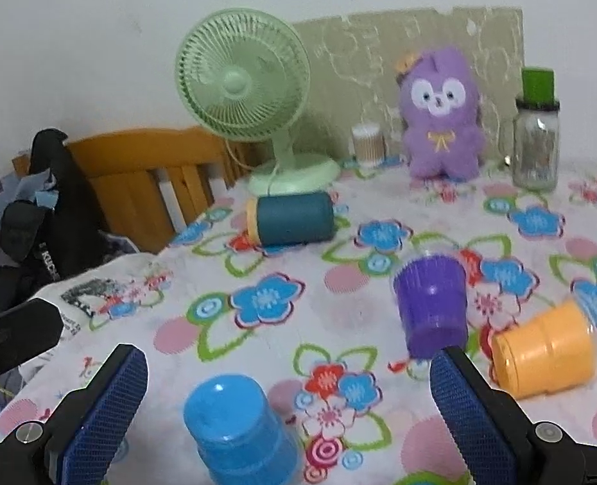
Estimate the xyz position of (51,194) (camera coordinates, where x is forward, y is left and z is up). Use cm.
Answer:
(93.6, 68.2, 13.5)

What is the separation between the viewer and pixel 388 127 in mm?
722

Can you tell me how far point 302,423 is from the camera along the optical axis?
292mm

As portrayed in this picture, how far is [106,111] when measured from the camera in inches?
36.53

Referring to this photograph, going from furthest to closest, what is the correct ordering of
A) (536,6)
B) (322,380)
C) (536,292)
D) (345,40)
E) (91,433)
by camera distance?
(345,40) → (536,6) → (536,292) → (322,380) → (91,433)

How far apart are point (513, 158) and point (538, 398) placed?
1.355 ft

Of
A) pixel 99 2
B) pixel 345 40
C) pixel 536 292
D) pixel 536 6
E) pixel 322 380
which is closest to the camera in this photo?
pixel 322 380

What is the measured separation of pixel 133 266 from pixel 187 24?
53.8 centimetres

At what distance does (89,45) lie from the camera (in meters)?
0.832

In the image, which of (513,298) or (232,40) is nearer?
(513,298)

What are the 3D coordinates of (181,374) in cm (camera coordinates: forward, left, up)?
(36.0, 11.3, -12.9)

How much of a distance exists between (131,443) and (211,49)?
1.732ft

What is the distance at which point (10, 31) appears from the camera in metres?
0.875

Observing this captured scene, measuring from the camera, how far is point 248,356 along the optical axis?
370 millimetres

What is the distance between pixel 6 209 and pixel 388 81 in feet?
3.599

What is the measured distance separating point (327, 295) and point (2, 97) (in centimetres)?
136.7

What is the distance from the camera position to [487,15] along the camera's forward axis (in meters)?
0.540

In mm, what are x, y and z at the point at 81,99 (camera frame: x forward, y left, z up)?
(933, 605, 403)

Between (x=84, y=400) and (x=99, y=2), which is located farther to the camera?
(x=99, y=2)

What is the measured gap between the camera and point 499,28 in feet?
1.787

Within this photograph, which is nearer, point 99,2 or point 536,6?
point 536,6

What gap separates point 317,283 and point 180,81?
396 mm

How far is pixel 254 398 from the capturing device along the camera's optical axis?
0.741ft
